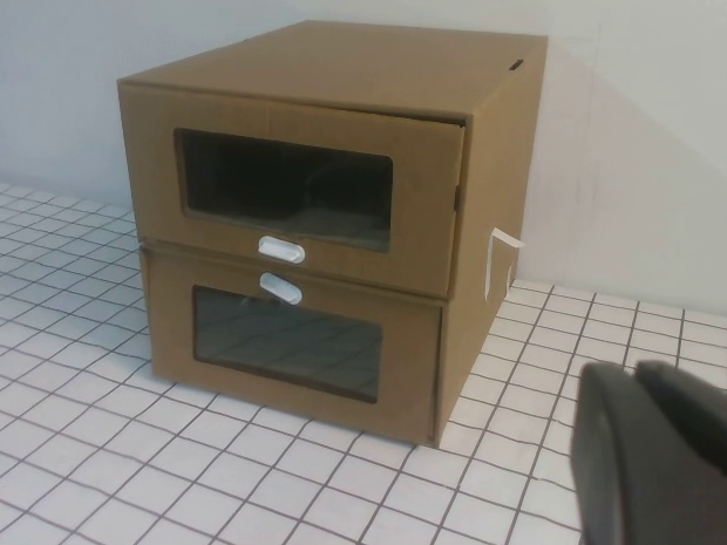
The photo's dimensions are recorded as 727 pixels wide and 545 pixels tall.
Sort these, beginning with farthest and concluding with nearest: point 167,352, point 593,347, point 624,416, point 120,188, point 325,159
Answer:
1. point 120,188
2. point 593,347
3. point 167,352
4. point 325,159
5. point 624,416

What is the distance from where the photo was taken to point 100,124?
3.339 ft

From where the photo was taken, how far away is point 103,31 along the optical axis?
0.948m

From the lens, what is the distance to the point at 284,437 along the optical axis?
0.593m

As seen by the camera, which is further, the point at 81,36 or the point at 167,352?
the point at 81,36

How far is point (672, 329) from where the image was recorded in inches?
29.66

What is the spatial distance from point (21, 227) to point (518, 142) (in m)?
0.690

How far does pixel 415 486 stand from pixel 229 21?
60.9 cm

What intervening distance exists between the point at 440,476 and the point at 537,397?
14.2cm

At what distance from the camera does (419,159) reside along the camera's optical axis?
0.479m

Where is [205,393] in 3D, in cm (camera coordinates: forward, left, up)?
(64.7, 14.4, -11.1)

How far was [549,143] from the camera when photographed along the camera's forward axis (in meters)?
0.779

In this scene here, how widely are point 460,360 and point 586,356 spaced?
173 millimetres

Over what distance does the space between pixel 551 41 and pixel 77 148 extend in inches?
27.35

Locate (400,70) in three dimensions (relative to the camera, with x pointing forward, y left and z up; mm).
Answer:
(582, -30, 165)

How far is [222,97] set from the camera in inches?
20.27

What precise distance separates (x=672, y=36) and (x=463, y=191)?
1.151 feet

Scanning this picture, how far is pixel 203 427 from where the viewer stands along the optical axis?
0.605m

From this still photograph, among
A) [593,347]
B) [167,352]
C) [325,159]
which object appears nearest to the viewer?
[325,159]

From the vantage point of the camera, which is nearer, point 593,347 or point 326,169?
point 326,169

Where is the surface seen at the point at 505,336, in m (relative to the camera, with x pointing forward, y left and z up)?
(0.741, -0.149, -0.067)

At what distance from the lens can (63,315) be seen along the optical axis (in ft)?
2.520

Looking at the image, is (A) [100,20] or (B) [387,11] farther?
(A) [100,20]
